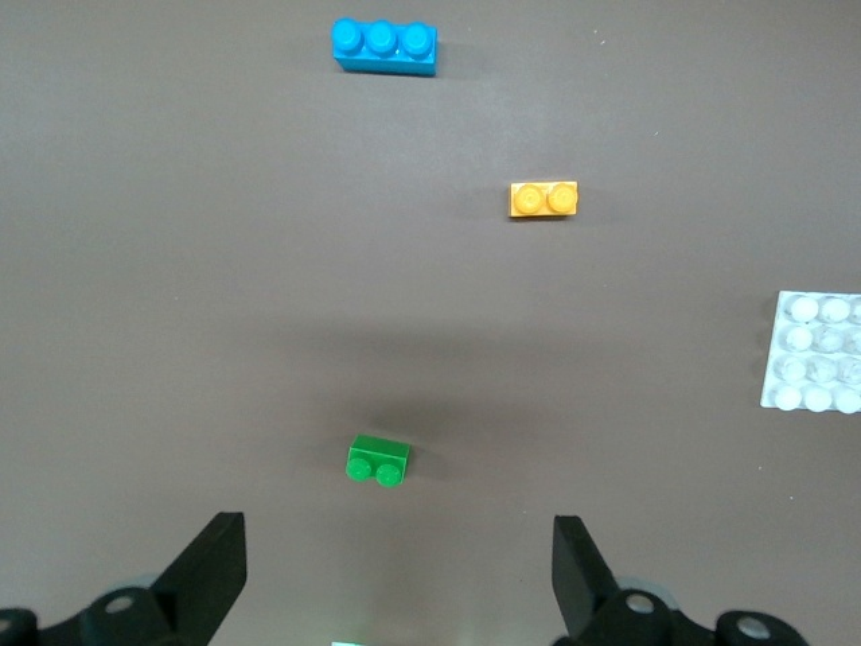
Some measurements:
<question>If each object's y is its pixel distance from the top edge of the image, which is farther from zero, the yellow block at 533,198 or the green brick at 378,458?</question>
<answer>the green brick</answer>
<question>If the image were flipped so that left becomes right, which side of the yellow block at 533,198 would the green brick at 378,458 be on, right or left?</question>
<answer>right</answer>
<question>If a robot misplaced the yellow block at 533,198 onto the green brick at 378,458's location, which direction in the image fixes it, left or right?</question>
<answer>right</answer>
